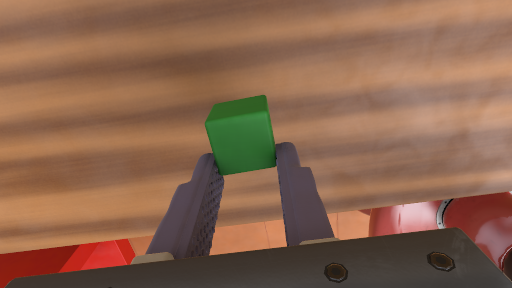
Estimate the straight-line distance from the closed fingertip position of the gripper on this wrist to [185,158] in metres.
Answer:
0.091

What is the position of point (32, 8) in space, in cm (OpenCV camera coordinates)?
(-14.8, -9.0, 17.8)

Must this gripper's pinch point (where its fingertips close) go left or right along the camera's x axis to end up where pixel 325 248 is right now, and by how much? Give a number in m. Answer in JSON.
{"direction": "right", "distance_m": 0.020}

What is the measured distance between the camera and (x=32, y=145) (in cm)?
22.1

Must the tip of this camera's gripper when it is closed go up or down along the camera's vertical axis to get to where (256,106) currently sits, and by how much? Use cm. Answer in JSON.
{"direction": "up", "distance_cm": 3.0}

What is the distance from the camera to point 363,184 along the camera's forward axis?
0.234 m

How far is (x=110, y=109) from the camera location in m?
0.207

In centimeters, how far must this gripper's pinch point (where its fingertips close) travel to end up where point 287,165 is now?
3.5

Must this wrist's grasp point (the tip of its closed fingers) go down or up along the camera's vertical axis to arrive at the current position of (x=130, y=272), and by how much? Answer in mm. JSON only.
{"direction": "down", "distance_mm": 20}

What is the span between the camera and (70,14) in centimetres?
17.9

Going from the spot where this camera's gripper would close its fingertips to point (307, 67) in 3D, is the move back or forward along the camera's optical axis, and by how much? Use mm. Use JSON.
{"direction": "forward", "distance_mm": 40}

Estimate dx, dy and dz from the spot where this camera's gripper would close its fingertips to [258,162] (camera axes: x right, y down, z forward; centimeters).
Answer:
(0.5, -0.1, -1.3)

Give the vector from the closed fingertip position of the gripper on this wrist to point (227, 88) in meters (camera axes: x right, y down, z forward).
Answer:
(-0.017, -0.052, 0.047)

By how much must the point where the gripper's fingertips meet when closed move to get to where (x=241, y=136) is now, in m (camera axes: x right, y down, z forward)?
(-0.003, -0.015, -0.020)

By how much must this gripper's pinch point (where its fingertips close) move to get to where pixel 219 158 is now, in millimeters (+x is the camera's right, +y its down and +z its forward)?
(-15, -3, -14)

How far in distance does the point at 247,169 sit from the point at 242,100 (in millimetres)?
40

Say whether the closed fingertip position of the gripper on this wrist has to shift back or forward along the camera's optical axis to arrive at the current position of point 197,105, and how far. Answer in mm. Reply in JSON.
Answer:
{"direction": "forward", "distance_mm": 53}

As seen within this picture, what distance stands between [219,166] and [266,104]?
41 mm

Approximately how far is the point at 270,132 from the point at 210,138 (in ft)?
0.098

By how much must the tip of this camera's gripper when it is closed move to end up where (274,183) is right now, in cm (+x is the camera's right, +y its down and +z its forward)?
(2.0, 2.4, 8.2)
